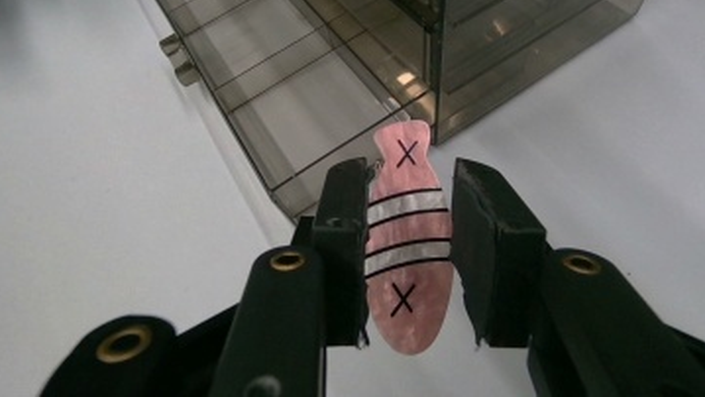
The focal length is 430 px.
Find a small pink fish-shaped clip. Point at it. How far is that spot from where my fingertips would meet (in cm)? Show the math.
Where the fingertips would meet: at (400, 186), depth ≈ 11.2 cm
Small pink fish-shaped clip: at (409, 272), depth ≈ 8.7 cm
Ahead = object depth - fingertip depth = 8.7 - 11.2 = -2.5 cm
Right of the fingertips ≈ 0.0 cm
Down from the fingertips ≈ 1.6 cm
Distance = √(ahead² + right² + down²) = √((-2.5)² + 0.0² + 1.6²) = 3.0 cm
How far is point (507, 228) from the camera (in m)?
0.07
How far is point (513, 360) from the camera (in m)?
0.15
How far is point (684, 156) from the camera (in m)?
0.18
